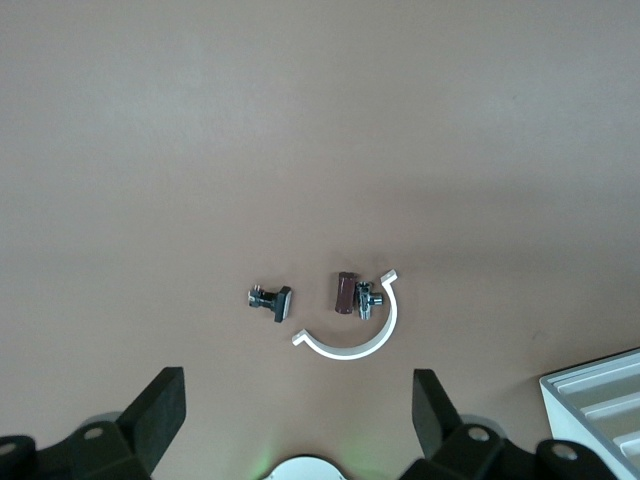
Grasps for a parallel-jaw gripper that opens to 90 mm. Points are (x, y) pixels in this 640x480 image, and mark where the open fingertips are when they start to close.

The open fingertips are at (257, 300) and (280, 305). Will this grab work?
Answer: No

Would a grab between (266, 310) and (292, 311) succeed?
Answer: Yes

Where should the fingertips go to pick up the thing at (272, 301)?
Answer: [[275, 278], [277, 326]]

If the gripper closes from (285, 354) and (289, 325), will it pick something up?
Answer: No

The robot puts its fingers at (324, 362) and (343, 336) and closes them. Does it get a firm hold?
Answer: Yes

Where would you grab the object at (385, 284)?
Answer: [[362, 333], [375, 354]]

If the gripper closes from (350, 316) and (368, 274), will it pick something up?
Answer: Yes

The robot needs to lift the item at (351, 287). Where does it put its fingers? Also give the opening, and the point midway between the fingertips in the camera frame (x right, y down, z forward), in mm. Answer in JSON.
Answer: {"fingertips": [[345, 315], [364, 274]], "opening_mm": 76, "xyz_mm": [50, 81, 618]}

